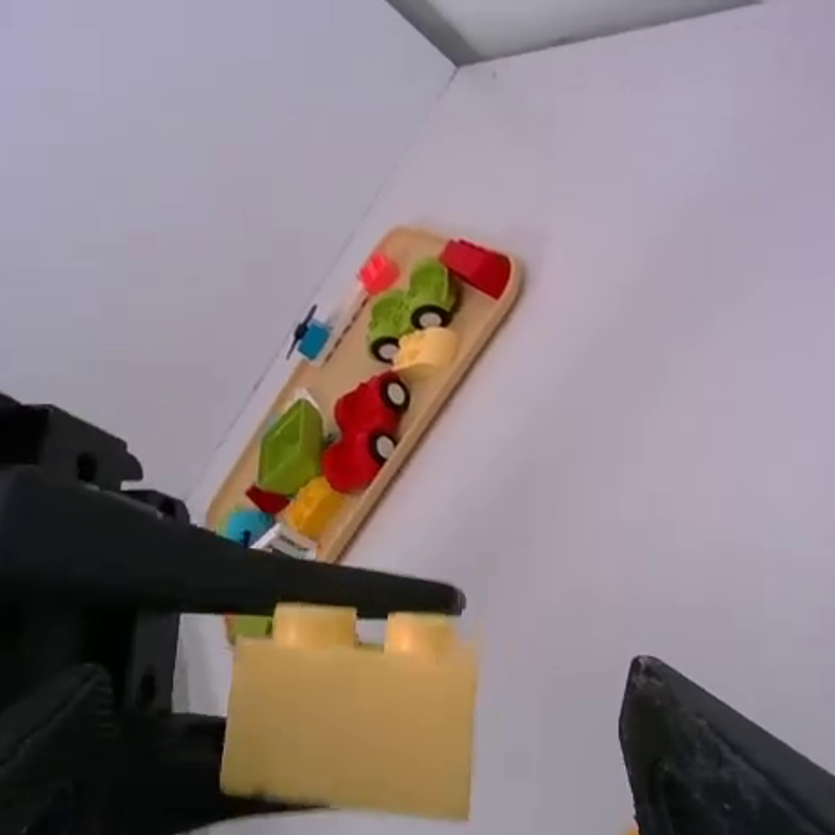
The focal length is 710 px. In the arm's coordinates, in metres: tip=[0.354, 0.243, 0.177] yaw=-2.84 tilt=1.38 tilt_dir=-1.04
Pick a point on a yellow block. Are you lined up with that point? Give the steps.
Yellow block: at (348, 731)
Going straight down, the gripper lands at: (366, 700)
Error right in the image ~ -0.001 m
Error up in the image ~ -0.005 m
Image right, in the arm's axes = (cos(yaw), sin(yaw)) = (cos(-2.84), sin(-2.84)) = (-0.955, -0.297)
Image up, in the arm's axes = (-sin(yaw), cos(yaw)) = (0.297, -0.955)
Move = error right * image right + error up * image up = -0.001 * (-0.955, -0.297) + (-0.005) * (0.297, -0.955) = (-0.001, 0.005) m
Goal = tip + move = (0.354, 0.243) + (-0.001, 0.005) = (0.353, 0.248) m
Distance to move = sqrt((-0.001)**2 + 0.005**2) = 0.005 m
Lined up (within 0.02 m)? 0.005 < 0.02, so yes
